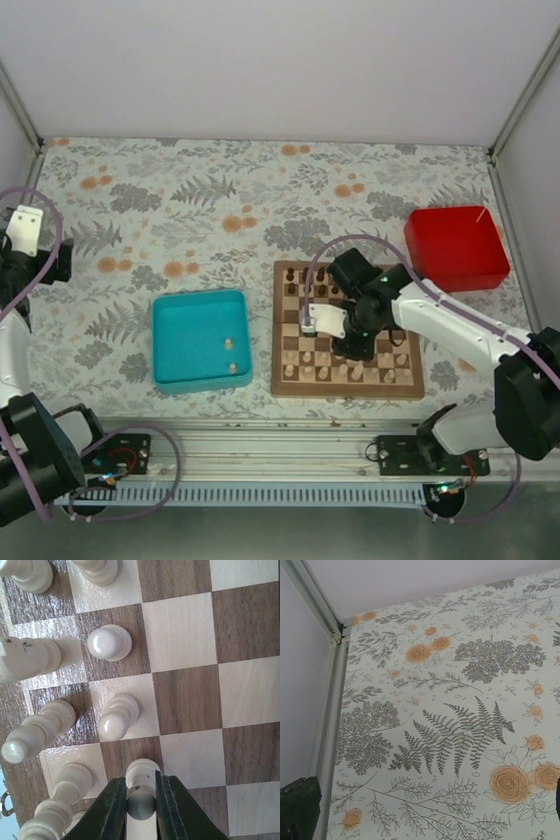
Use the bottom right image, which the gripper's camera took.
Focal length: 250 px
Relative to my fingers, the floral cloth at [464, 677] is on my right.
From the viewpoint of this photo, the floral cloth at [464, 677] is 0.36 meters away.
